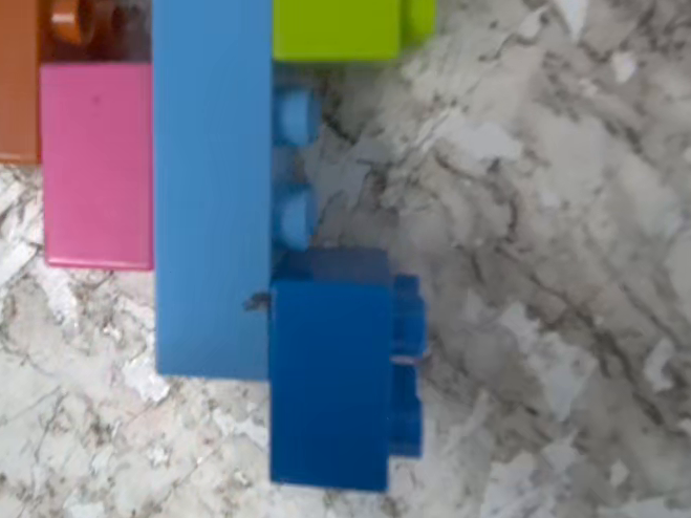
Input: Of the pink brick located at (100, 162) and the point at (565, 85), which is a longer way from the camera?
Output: the point at (565, 85)
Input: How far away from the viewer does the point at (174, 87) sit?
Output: 0.105 m
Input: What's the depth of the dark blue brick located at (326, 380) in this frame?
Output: 0.113 m
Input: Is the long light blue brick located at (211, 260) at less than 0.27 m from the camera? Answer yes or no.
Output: yes
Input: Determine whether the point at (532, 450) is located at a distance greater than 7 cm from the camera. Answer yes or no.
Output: yes
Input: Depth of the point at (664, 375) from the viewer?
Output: 0.145 m
